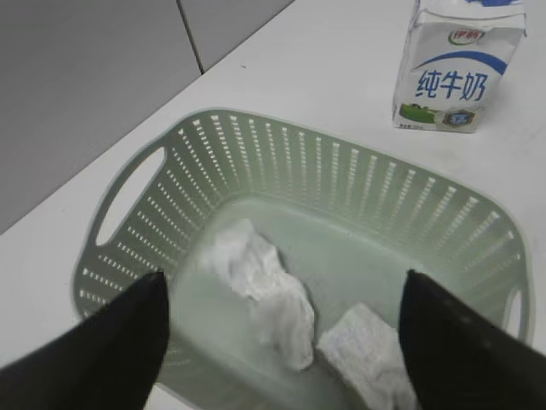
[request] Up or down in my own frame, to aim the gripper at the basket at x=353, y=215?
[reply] down
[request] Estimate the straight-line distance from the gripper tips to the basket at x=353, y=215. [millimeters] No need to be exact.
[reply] 187 millimetres
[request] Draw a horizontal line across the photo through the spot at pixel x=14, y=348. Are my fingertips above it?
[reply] yes
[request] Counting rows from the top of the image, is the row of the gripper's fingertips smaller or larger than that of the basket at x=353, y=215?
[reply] larger
